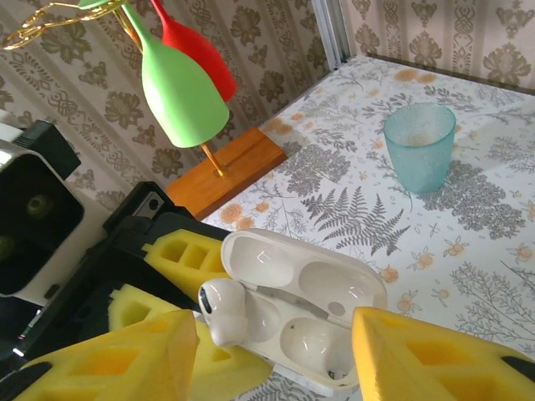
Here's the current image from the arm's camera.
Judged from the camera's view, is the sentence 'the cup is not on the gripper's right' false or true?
false

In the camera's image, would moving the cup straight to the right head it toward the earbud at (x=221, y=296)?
no

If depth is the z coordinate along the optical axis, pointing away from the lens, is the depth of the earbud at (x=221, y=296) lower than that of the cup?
yes

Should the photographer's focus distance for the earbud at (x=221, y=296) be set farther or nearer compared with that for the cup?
nearer

